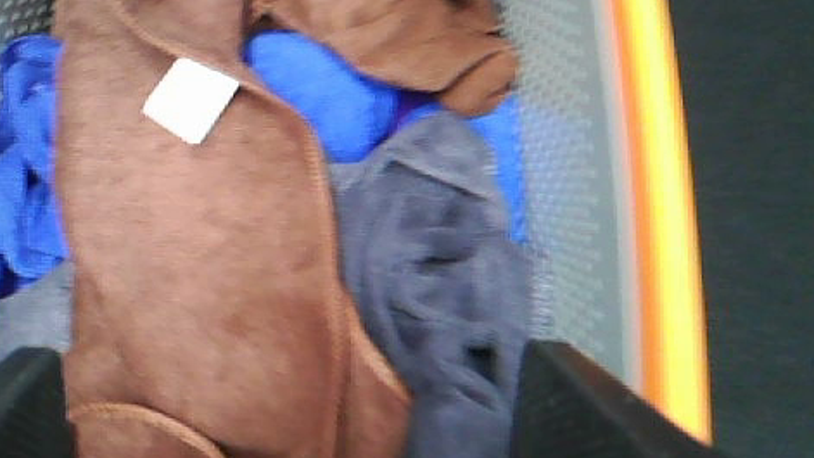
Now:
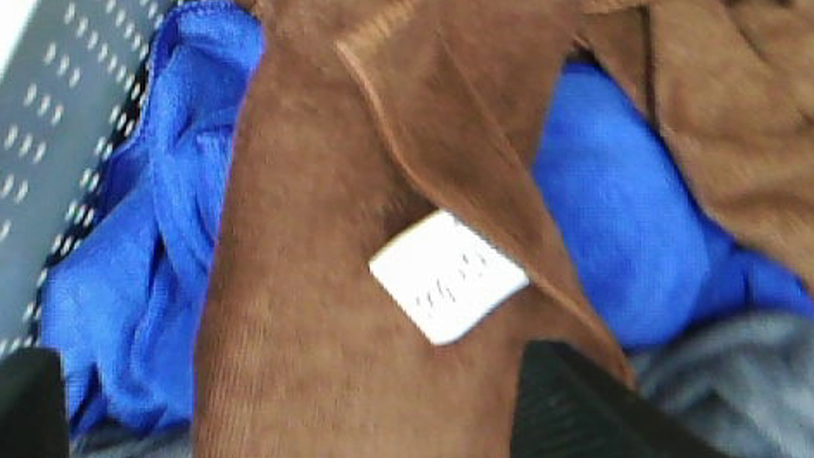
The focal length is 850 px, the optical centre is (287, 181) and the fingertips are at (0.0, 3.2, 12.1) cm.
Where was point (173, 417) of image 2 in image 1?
[59, 261]
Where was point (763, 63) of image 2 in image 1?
out of view
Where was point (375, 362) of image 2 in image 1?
[162, 161]
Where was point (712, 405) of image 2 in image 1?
[395, 168]
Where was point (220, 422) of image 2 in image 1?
[74, 201]
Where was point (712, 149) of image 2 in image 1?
[348, 34]
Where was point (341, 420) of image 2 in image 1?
[148, 191]
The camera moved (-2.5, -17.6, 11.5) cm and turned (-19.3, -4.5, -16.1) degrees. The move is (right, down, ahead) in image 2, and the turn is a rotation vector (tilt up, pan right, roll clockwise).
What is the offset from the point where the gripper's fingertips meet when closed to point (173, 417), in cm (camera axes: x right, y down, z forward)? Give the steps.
In image 1: (59, 261)
Lens distortion: small
Without the rotation = (59, 261) rotated by (19.3, 4.5, 16.1) degrees = (149, -84)
Disparity in y = -84 − 417 = -501 px
Pixels from centre = -84 − 181 = -265 px
Depth = (focal length × move down − pixels from centre × move ahead) / disparity = (850 × (-17.6) − (-265) × 11.5) / (-501) = (-14960 − (-3047.5)) / (-501) = -11912.5 / (-501) = 23.8 cm
Right of the camera = (x − centre x) × depth / focal length = (173 − 287) × 23.8 / 850 = -3.2 cm
Down from the camera = (y − centre y) × depth / focal length = (417 − 181) × 23.8 / 850 = 6.6 cm
Offset = (right, down, depth) − fingertips = (-3.2, 6.6, 23.8) − (0.0, 3.2, 12.1) = (-3.2, 3.4, 11.7) cm
Between the fingers? no
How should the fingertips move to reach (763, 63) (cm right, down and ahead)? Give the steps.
In image 1: out of view, so can't triangulate
Depth by eye ≈ 24.7 cm
Right of the camera = (x − centre x) × depth / focal length = (763 − 287) × 24.7 / 850 = 13.8 cm
Down from the camera = (y − centre y) × depth / focal length = (63 − 181) × 24.7 / 850 = -3.4 cm
Offset = (right, down, depth) − fingertips = (13.8, -3.4, 24.7) − (0.0, 3.2, 12.1) = (13.8, -6.6, 12.6) cm
Between the fingers? no
